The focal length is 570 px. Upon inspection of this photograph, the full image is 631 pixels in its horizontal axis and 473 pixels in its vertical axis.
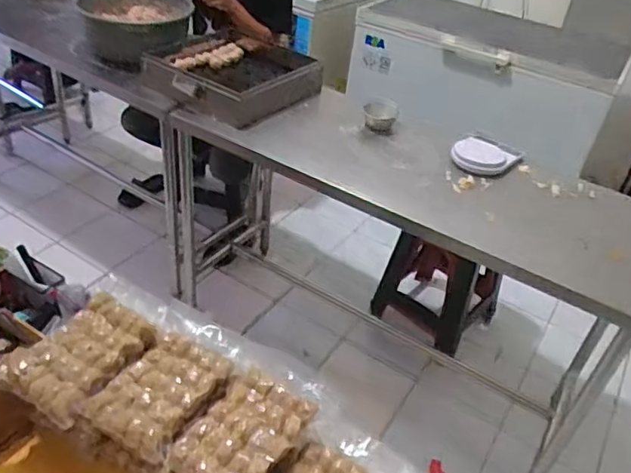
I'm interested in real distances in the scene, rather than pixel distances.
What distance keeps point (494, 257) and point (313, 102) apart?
2.511ft

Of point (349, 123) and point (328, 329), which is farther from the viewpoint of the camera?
point (328, 329)

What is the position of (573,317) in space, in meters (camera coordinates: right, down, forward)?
(0.982, 0.310, 2.159)

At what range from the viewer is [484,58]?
89.04 inches

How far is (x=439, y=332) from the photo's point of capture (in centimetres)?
196.2

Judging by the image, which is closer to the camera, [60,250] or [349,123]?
[349,123]

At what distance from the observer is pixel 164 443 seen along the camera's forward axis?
0.751 meters

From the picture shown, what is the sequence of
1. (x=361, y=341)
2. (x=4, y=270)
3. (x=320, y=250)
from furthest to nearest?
(x=320, y=250) > (x=361, y=341) > (x=4, y=270)

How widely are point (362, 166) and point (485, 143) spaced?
364mm

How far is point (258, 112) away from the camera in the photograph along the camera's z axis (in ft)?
5.318

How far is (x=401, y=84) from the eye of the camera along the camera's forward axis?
2528mm

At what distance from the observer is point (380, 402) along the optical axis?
6.698ft

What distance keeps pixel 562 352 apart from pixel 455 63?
1230 millimetres

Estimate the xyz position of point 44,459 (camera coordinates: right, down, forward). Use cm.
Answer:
(-41.1, 33.8, 86.5)

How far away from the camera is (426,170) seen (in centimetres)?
145.8

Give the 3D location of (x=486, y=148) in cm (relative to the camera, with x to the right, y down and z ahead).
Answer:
(46.6, -24.1, 153.7)

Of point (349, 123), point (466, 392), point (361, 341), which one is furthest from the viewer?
point (361, 341)

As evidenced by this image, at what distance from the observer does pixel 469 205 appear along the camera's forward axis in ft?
4.619

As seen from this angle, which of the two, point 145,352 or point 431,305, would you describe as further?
point 431,305

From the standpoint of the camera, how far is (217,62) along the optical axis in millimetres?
1905

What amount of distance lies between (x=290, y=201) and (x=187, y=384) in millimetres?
1722

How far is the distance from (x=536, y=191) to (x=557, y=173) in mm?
918

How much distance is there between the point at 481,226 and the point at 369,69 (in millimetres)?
1431
